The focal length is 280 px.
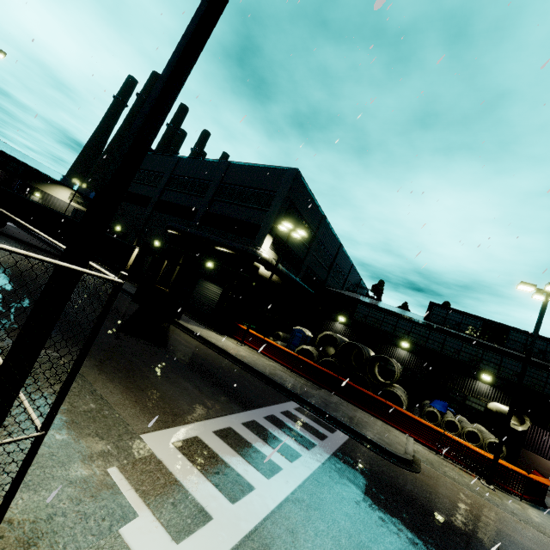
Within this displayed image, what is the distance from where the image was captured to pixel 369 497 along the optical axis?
746 cm

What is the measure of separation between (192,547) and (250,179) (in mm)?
25272

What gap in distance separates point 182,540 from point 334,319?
24882 mm

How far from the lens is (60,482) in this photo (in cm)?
391

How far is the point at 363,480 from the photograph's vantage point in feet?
27.0

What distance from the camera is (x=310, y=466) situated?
7.73 meters

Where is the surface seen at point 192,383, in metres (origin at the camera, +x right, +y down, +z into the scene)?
(-2.96, 3.88, 9.80)

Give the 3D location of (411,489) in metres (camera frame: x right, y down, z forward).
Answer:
(4.52, 7.12, 9.13)

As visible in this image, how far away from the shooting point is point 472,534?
7.91 meters

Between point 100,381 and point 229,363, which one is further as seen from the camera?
point 229,363

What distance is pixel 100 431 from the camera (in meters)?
5.27

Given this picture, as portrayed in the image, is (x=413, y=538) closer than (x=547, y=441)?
Yes

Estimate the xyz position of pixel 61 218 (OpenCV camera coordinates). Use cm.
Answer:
(-1898, -500, 2444)

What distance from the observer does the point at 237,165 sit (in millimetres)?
27047

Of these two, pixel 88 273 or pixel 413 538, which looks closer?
pixel 88 273

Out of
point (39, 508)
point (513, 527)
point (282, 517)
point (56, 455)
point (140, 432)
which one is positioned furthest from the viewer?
point (513, 527)

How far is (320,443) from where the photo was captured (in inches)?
375

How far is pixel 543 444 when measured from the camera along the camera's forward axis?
66.3 ft

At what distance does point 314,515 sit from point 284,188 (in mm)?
21410

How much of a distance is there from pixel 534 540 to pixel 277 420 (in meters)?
9.66

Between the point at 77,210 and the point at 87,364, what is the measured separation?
4004 centimetres

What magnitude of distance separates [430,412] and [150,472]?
23.8m

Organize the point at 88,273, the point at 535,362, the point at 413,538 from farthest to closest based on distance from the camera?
the point at 535,362
the point at 413,538
the point at 88,273
